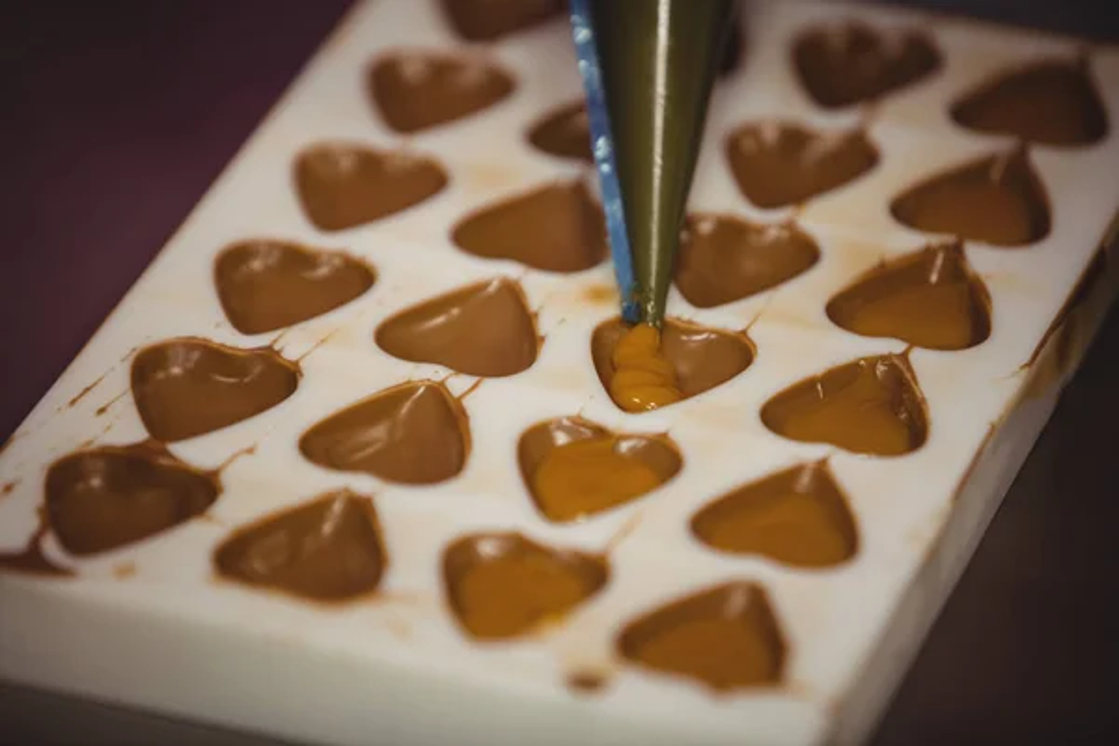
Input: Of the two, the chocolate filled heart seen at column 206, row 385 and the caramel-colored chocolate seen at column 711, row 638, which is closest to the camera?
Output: the caramel-colored chocolate
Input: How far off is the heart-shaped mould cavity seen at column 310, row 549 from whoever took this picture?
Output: 0.372 m
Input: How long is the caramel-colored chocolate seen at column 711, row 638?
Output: 0.028 m
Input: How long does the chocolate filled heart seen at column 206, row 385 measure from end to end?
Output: 0.032 m
